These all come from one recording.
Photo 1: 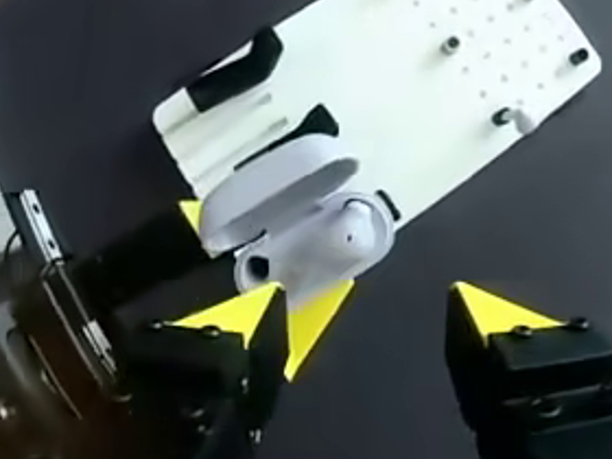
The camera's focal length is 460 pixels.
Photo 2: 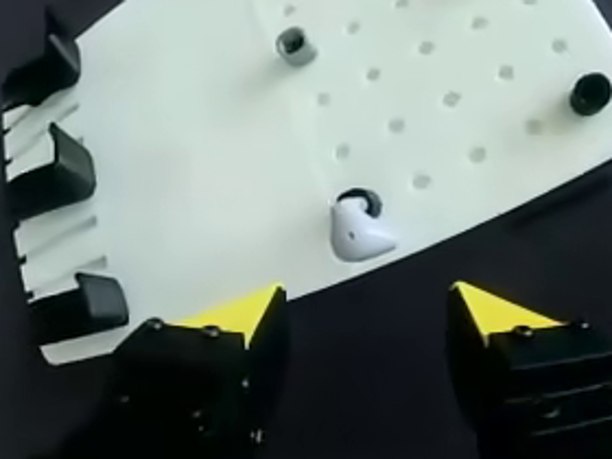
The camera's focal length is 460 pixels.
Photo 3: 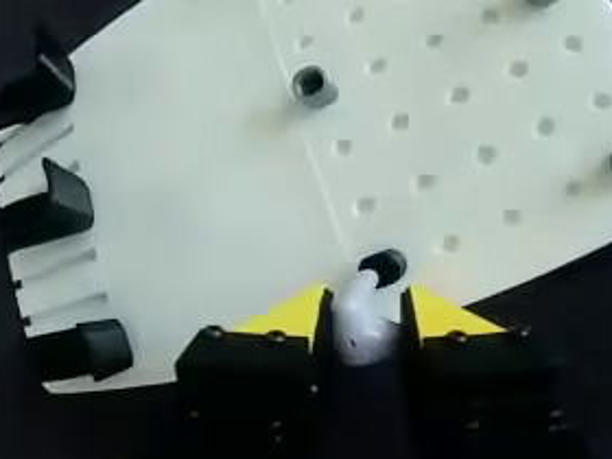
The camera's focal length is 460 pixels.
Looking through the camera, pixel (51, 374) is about 175mm away.
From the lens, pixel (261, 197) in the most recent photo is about 160mm away.
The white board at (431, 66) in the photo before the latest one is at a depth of 144mm.
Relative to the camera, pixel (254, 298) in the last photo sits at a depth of 161mm.
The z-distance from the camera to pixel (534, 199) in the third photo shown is 125mm.
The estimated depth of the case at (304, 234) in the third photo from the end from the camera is 132mm.
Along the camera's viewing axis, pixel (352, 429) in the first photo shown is 317mm out.
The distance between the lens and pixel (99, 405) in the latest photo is 202mm.
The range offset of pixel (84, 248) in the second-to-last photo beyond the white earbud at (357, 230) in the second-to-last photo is 88mm.
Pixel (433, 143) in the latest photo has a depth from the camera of 136mm.
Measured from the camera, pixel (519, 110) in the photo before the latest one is 132mm away.
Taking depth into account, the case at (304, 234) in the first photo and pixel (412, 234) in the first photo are 184mm apart.
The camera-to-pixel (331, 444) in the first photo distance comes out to 319mm.
